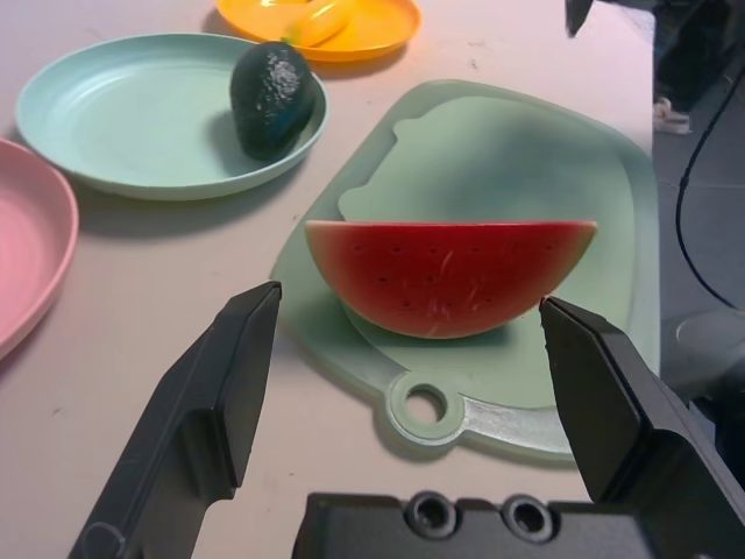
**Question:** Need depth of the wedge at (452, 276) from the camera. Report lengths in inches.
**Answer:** 8 in

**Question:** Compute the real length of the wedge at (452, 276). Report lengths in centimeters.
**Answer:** 12 cm

